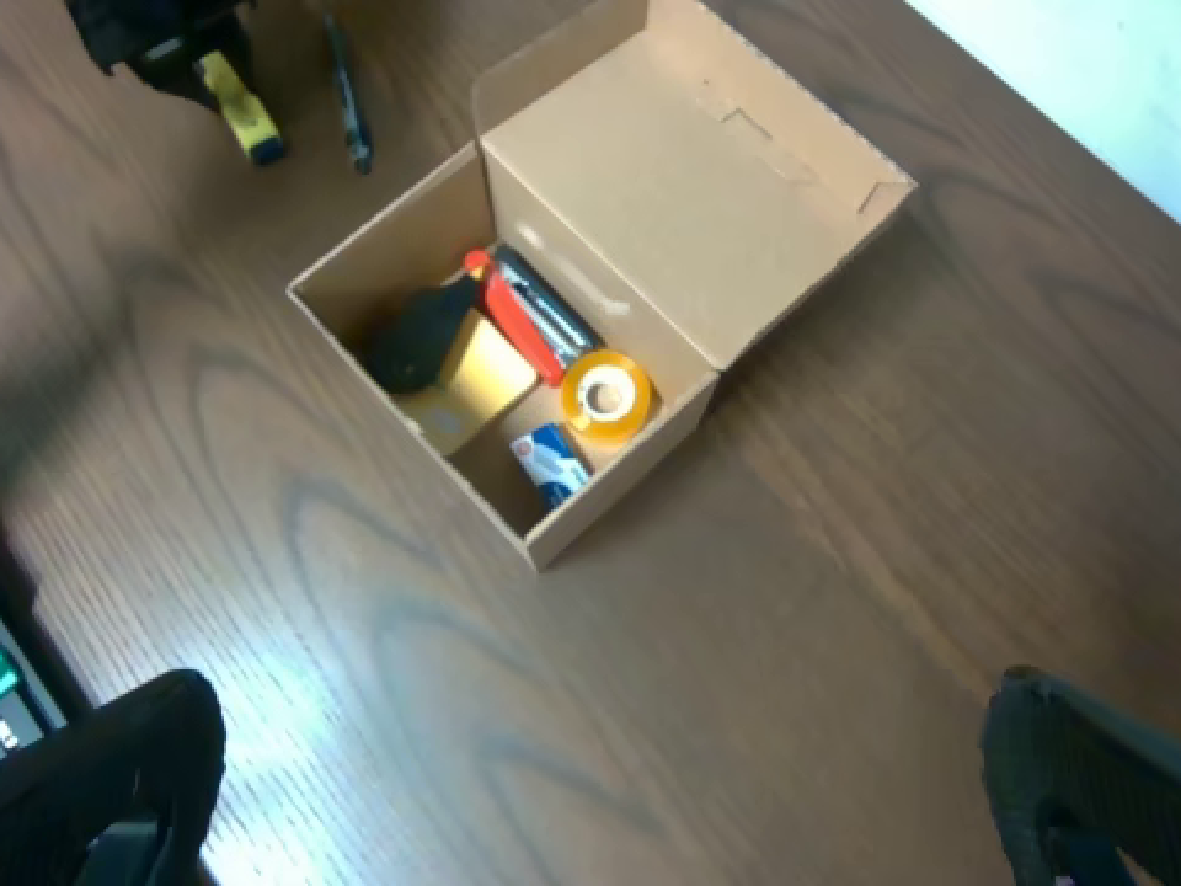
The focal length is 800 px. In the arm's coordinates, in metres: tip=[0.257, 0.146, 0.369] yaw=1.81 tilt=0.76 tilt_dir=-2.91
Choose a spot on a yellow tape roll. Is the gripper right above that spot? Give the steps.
Yellow tape roll: pixel (606, 392)
Spot straight below the gripper: (587, 715)
Error right in the image ≈ 0.011 m
Error up in the image ≈ 0.191 m
Image right, in the arm's axes = (cos(yaw), sin(yaw)) = (cos(1.81), sin(1.81)) = (-0.237, 0.972)
Image up, in the arm's axes = (-sin(yaw), cos(yaw)) = (-0.972, -0.237)
Move = error right × image right + error up × image up = 0.011 × (-0.237, 0.972) + 0.191 × (-0.972, -0.237) = (-0.188, -0.035) m
Goal = tip + move = (0.257, 0.146) + (-0.188, -0.035) = (0.069, 0.111) m
Distance to move = √((-0.188)² + (-0.035)²) = 0.191 m
Lined up (within 0.02 m)? 0.191 ≥ 0.02, so no
